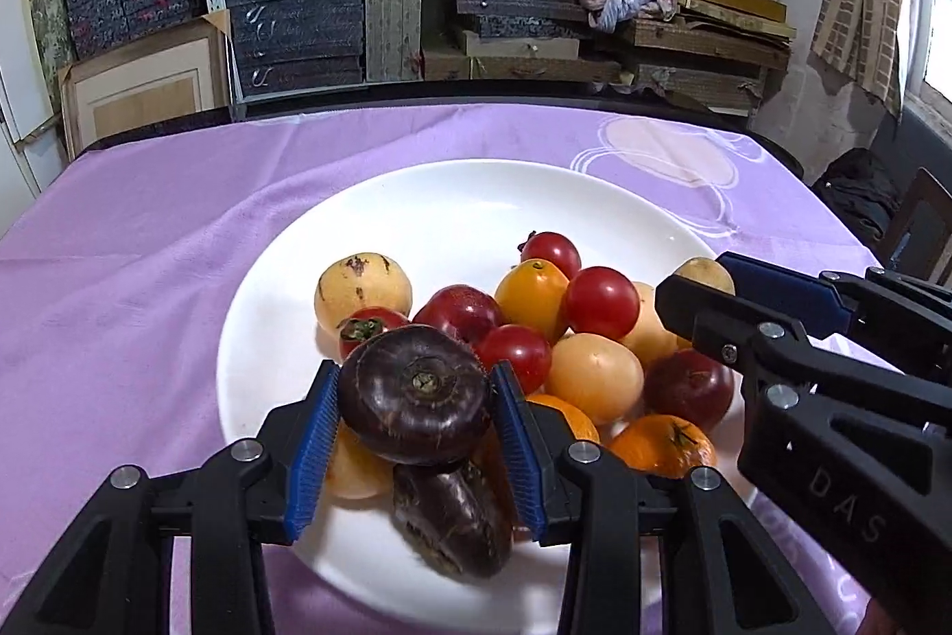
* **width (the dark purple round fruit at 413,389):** 1.6 inches
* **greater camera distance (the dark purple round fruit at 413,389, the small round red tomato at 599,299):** the small round red tomato
